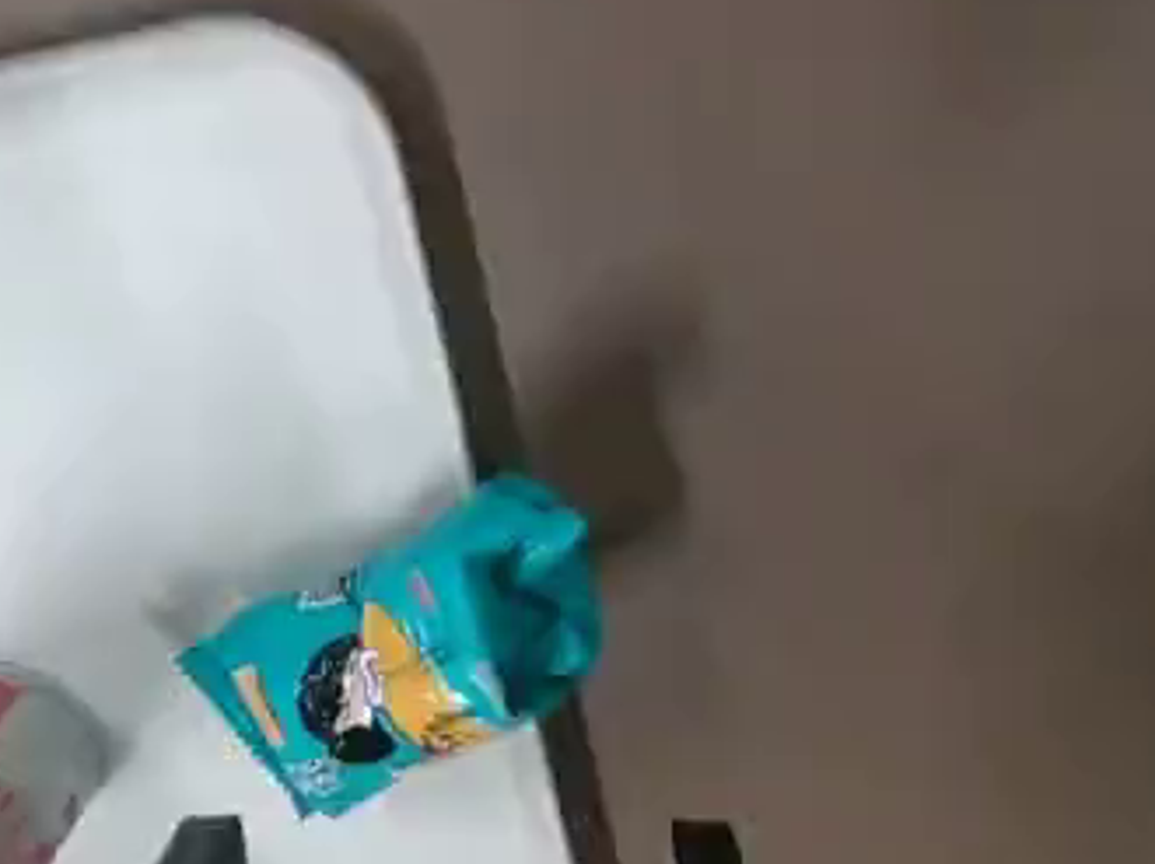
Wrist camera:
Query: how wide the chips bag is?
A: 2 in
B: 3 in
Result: A
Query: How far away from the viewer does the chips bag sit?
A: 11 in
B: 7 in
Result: A
